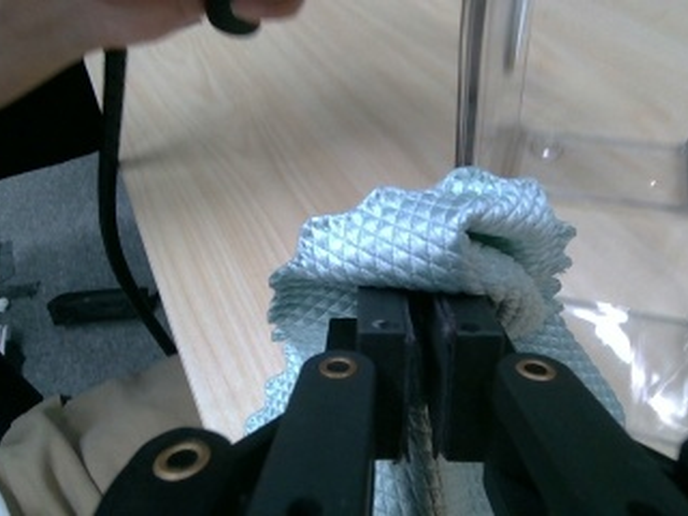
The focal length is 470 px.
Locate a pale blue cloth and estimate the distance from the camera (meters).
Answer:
[446, 244], 0.084 meters

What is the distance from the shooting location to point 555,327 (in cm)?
11.7

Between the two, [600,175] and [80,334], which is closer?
[600,175]

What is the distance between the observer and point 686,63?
24.8 cm

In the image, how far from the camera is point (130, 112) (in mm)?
319

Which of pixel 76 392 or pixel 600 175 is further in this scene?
pixel 76 392

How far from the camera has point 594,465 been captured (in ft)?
0.162

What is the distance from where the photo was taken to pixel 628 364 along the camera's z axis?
0.524 feet

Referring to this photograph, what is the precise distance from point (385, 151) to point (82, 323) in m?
1.040

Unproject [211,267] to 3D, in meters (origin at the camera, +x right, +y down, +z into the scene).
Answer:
(-0.062, 0.005, 0.223)

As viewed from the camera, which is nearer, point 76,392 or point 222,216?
point 222,216

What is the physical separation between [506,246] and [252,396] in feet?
0.398

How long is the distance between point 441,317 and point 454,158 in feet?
0.565

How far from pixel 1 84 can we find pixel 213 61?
166mm

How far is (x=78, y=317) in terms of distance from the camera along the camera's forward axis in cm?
104.2

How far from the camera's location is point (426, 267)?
8.6cm

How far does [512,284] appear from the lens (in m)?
0.093

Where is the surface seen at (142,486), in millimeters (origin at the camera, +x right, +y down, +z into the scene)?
(-22, 26, 53)
